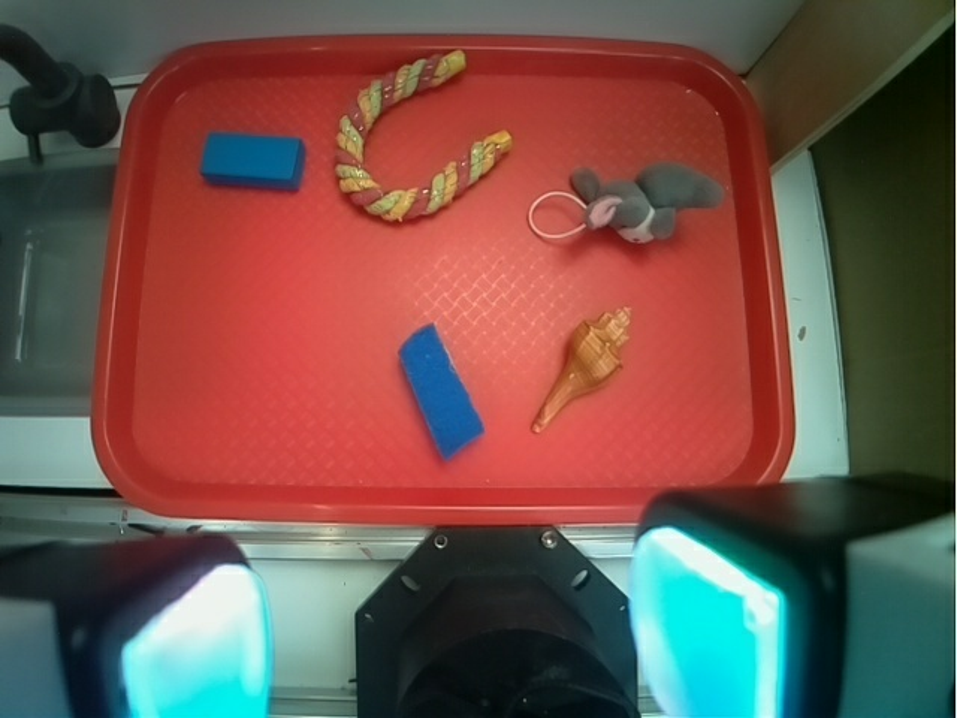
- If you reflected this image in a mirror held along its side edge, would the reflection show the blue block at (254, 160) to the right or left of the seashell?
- right
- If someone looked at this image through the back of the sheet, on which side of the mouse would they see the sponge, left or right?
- right
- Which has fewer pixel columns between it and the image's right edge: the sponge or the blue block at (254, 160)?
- the sponge
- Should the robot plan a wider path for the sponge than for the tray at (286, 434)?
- no
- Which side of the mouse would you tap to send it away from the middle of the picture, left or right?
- left
